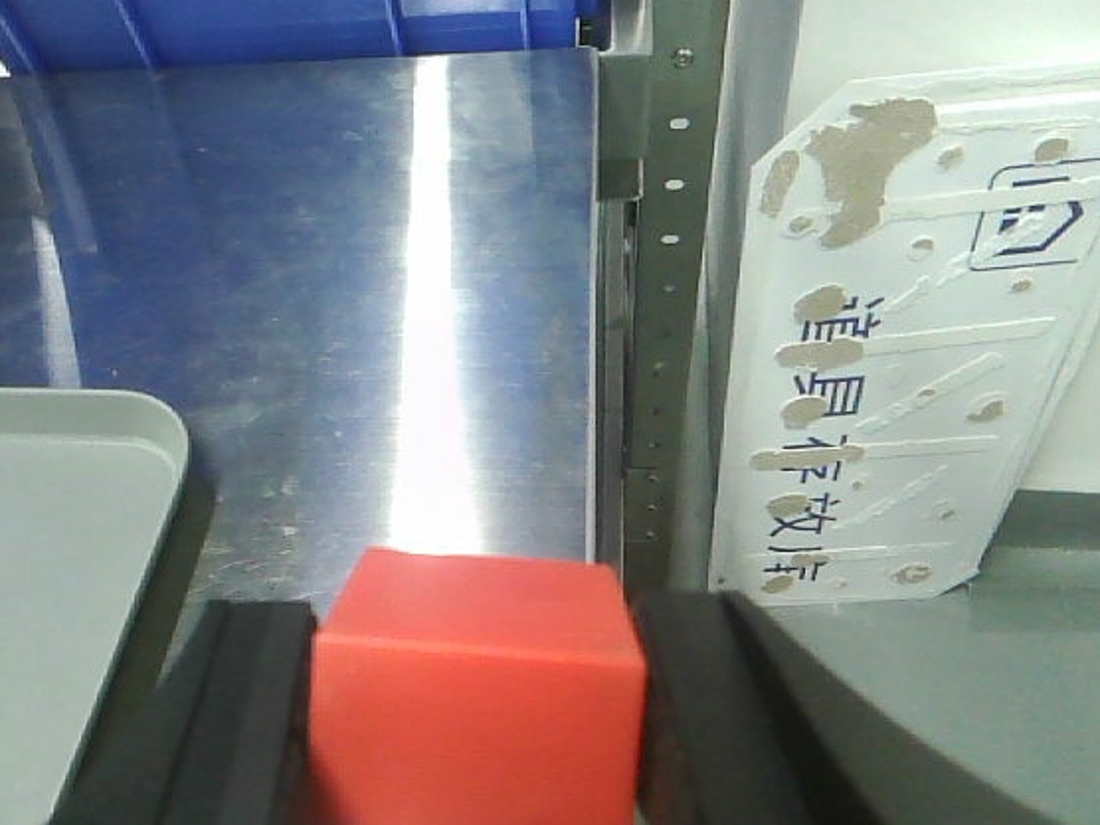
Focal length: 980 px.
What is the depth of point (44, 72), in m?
0.54
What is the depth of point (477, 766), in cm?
9.8
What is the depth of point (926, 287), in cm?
82.6
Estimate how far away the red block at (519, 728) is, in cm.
9.8
